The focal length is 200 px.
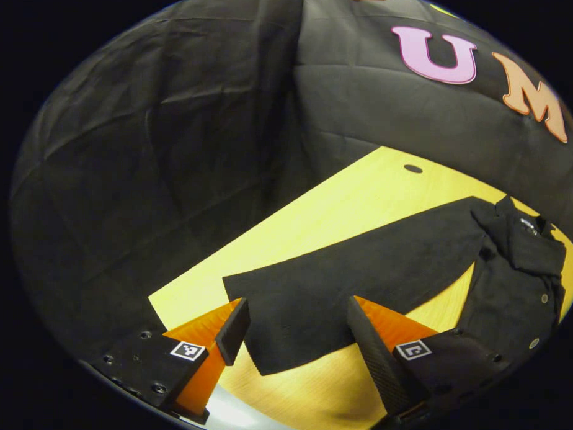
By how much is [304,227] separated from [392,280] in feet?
0.469

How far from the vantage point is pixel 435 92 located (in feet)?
1.253

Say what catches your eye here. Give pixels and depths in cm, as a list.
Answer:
- yellow table (332, 206): 31.0 cm
- tabletop (412, 169): 42.4 cm

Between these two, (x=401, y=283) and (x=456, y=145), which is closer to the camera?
(x=401, y=283)

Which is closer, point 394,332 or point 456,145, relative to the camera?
point 394,332

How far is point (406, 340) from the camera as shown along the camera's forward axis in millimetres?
65

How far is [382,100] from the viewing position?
539 millimetres

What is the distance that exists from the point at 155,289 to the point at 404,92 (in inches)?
43.78

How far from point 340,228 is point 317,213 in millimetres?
48

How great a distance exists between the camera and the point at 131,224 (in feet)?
1.260

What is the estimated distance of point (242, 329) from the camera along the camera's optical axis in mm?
117

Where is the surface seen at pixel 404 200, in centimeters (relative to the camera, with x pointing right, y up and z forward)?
(21.1, 3.0, 31.0)

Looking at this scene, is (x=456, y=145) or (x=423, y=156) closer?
(x=456, y=145)

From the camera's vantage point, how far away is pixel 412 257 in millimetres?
207

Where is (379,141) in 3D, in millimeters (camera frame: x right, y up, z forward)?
(350, 321, 643)

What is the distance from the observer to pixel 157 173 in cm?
40.5

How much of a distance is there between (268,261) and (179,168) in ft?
1.305

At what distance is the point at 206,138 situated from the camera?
48.0cm
